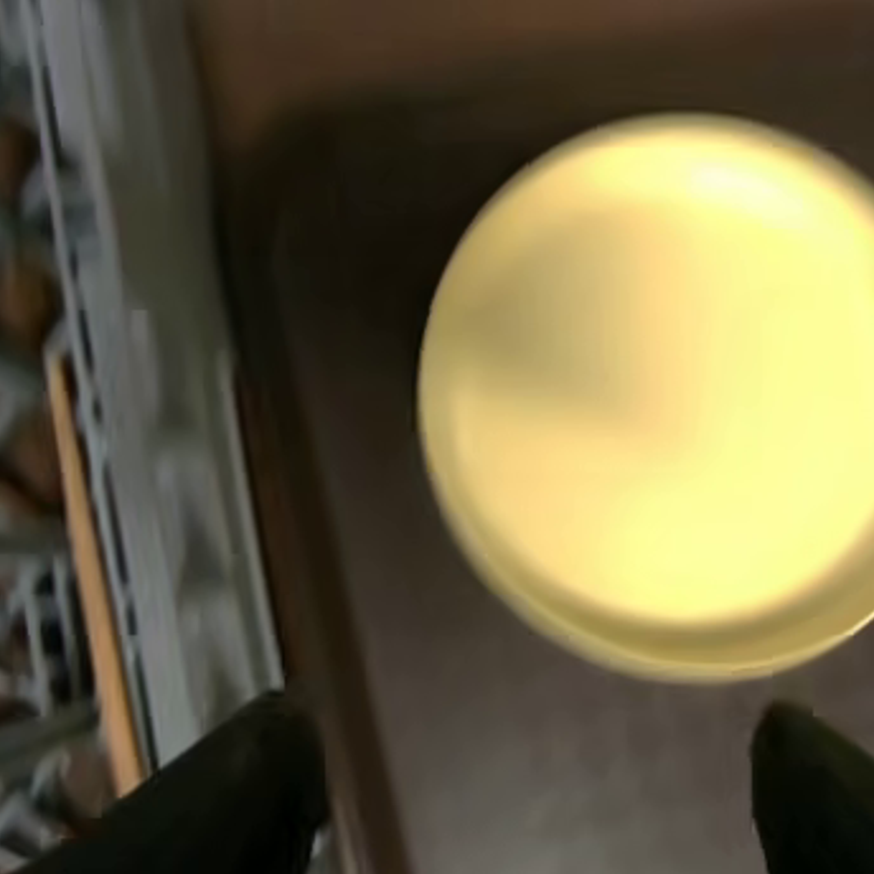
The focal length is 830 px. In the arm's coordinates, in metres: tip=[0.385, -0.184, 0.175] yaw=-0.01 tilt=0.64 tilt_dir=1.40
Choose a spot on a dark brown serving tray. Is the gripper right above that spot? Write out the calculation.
Dark brown serving tray: at (542, 776)
Spot straight below the gripper: (465, 641)
Error right in the picture: about 0.026 m
Error up in the picture: about -0.043 m
Picture right, in the arm's axes = (cos(yaw), sin(yaw)) = (cos(-0.01), sin(-0.01)) = (1.000, -0.010)
Picture up, in the arm's axes = (-sin(yaw), cos(yaw)) = (0.010, 1.000)
Move = error right * picture right + error up * picture up = 0.026 * (1.000, -0.010) + (-0.043) * (0.010, 1.000) = (0.026, -0.043) m
Goal = tip + move = (0.385, -0.184) + (0.026, -0.043) = (0.411, -0.227) m
Distance to move = sqrt(0.026^2 + (-0.043)^2) = 0.050 m
Lined up (within 0.02 m)? 0.050 >= 0.02, so no
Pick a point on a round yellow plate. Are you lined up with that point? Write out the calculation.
Round yellow plate: at (699, 395)
Spot straight below the gripper: (465, 641)
Error right in the picture: about 0.082 m
Error up in the picture: about 0.087 m
Picture right, in the arm's axes = (cos(yaw), sin(yaw)) = (cos(-0.01), sin(-0.01)) = (1.000, -0.010)
Picture up, in the arm's axes = (-sin(yaw), cos(yaw)) = (0.010, 1.000)
Move = error right * picture right + error up * picture up = 0.082 * (1.000, -0.010) + 0.087 * (0.010, 1.000) = (0.083, 0.086) m
Goal = tip + move = (0.385, -0.184) + (0.083, 0.086) = (0.468, -0.098) m
Distance to move = sqrt(0.083^2 + 0.086^2) = 0.120 m
Lined up (within 0.02 m)? 0.120 >= 0.02, so no
